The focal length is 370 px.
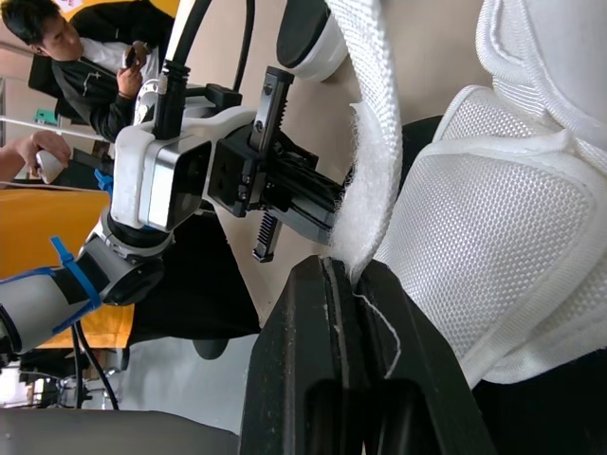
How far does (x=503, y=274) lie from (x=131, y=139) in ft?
0.510

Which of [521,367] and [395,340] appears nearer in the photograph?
[395,340]

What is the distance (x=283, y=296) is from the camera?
0.073m

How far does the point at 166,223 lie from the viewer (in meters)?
0.177

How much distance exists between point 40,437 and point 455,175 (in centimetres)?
31.1

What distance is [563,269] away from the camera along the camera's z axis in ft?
0.337

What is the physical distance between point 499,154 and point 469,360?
0.225ft

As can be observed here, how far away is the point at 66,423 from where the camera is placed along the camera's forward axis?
0.895ft

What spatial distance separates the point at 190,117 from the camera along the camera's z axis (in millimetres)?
222

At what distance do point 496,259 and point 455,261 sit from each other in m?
0.014

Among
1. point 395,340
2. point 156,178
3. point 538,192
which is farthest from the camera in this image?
point 156,178

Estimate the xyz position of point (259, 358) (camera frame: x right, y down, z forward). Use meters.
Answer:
(-0.008, 0.022, 0.063)

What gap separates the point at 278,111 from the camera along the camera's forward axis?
0.644 feet

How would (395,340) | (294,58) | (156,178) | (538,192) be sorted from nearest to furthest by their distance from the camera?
(395,340), (538,192), (156,178), (294,58)

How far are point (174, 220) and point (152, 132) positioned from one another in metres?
0.043

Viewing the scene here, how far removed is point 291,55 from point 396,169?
225 millimetres

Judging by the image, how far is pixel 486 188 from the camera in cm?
12.3

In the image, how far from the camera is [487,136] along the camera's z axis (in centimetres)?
13.1

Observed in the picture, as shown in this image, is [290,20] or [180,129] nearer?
[180,129]

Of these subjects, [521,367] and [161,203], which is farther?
[161,203]

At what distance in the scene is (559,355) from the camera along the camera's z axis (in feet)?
0.379

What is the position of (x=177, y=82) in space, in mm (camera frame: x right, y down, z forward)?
(-57, -66, 166)

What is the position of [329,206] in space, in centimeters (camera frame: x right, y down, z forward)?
(1.3, -1.2, 18.8)
